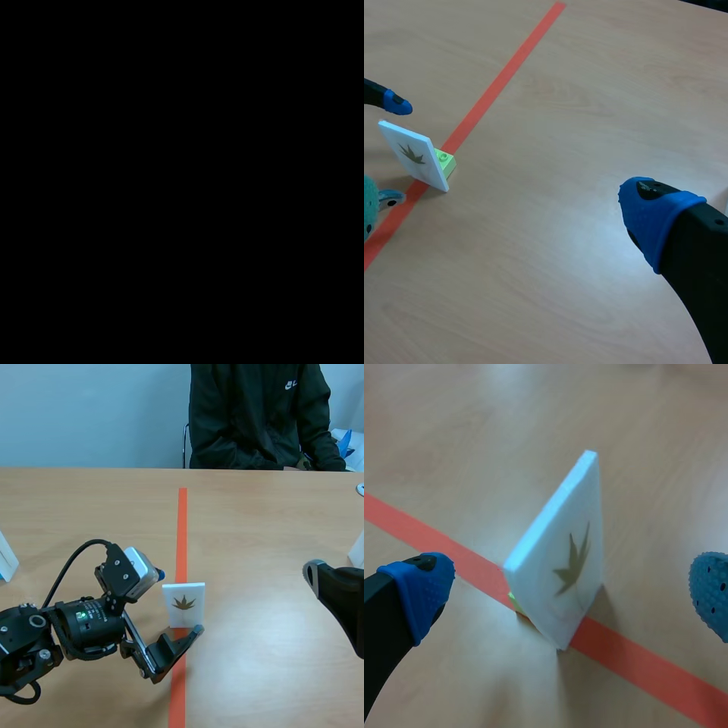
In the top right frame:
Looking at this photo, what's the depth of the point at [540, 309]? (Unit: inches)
Somewhere near 11.6 inches.
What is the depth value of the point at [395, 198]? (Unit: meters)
The point at [395, 198] sits about 0.291 meters away.
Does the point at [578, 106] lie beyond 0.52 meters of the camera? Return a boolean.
false
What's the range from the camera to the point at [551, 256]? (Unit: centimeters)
31.8 centimeters from the camera.
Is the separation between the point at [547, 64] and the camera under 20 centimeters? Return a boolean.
false
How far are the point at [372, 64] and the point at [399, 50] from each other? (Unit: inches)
They're about 1.8 inches apart.
